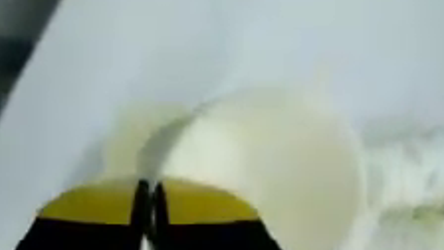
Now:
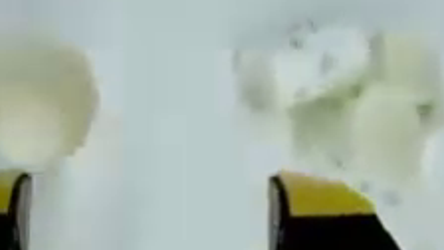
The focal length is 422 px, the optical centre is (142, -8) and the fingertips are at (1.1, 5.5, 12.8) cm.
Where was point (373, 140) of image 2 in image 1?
out of view
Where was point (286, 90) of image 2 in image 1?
[388, 194]
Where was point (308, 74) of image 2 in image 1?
[413, 185]
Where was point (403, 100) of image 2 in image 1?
out of view
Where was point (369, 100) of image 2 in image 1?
out of view
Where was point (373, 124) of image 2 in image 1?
out of view
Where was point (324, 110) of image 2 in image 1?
[415, 221]
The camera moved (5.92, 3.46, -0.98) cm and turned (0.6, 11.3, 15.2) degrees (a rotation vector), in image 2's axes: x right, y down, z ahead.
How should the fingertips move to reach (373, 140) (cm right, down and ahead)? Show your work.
Match in image 1: out of view, so can't triangulate
Depth by eye ≈ 23.7 cm
Right of the camera ≈ 15.3 cm
Down from the camera ≈ 9.8 cm
Offset = (right, down, depth) − fingertips = (15.3, 9.8, 23.7) − (1.1, 5.5, 12.8) = (14.2, 4.3, 10.9) cm
Is that point where the fingertips would close? no
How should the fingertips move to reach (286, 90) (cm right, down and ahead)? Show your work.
Match in image 1: (388, 194)
Lens distortion: too large to triangulate
Depth by eye ≈ 27.9 cm
Right of the camera ≈ 10.1 cm
Down from the camera ≈ 6.9 cm
Offset = (right, down, depth) − fingertips = (10.1, 6.9, 27.9) − (1.1, 5.5, 12.8) = (9.0, 1.4, 15.1) cm
Is that point where the fingertips would close? no
